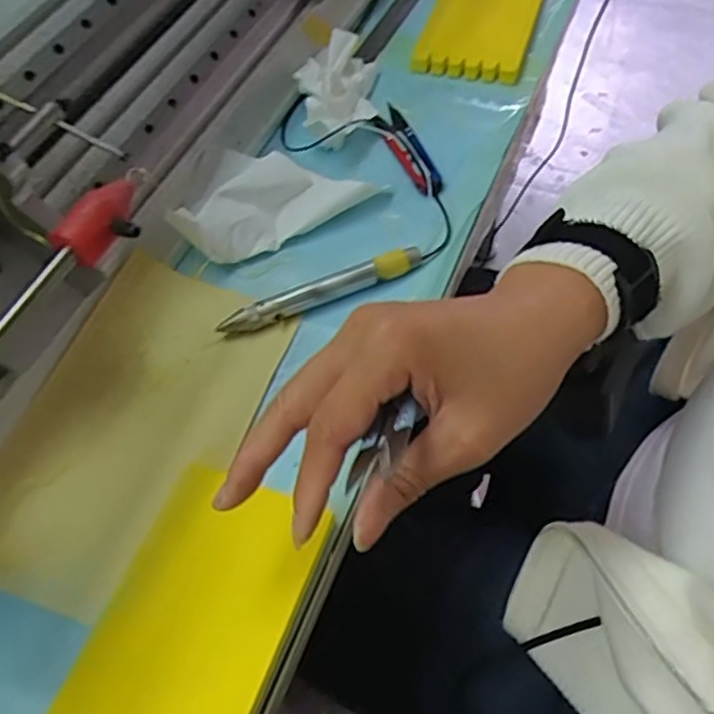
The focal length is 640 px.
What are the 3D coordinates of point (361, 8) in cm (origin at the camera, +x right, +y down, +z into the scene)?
(0.4, -31.0, 56.9)

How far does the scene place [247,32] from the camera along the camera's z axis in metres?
0.465

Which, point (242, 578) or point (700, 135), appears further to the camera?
point (700, 135)

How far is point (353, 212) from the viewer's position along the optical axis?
429mm

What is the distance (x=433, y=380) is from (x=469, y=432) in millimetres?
23

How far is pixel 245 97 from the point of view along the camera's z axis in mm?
467

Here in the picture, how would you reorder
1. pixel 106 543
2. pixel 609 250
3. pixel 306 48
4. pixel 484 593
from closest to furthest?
pixel 609 250, pixel 106 543, pixel 484 593, pixel 306 48

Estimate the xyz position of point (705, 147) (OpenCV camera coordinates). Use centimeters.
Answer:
(17.9, -10.8, 33.0)

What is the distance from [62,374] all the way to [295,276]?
0.492 feet

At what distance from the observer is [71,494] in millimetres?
328

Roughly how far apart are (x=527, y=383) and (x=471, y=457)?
0.037 metres

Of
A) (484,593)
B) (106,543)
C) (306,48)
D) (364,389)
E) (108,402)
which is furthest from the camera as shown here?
(306,48)

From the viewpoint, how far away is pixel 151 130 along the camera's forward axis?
1.309 feet

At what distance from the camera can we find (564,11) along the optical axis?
531 millimetres

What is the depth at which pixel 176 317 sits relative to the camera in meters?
0.386

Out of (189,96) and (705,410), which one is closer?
(705,410)

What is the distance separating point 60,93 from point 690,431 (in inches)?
18.00

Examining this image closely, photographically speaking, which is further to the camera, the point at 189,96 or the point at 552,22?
the point at 552,22

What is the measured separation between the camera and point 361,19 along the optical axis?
56.7cm

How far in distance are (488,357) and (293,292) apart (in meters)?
0.171

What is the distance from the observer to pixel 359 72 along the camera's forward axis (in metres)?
0.508

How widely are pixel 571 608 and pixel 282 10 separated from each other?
47.5 cm

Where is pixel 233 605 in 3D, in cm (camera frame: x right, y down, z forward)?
(-5.6, 11.2, 29.1)
